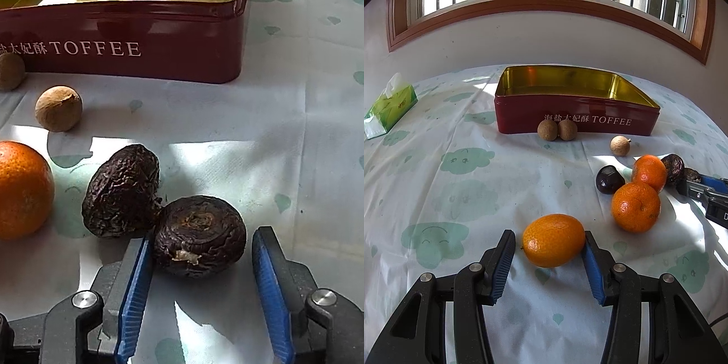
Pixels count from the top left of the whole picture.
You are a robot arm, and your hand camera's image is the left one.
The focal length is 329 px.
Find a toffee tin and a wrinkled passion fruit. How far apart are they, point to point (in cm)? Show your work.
Toffee tin: pixel (118, 52), depth ~ 17.6 cm
Wrinkled passion fruit: pixel (200, 234), depth ~ 10.8 cm
Offset across the image ~ 9.6 cm
Depth offset = 17.6 - 10.8 = 6.8 cm
Total distance = sqrt(offset across the image**2 + depth offset**2) = sqrt(9.6**2 + 6.8**2) = 11.8 cm
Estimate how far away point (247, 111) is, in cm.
17.2
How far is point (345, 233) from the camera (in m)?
0.13
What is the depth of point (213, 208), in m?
0.12
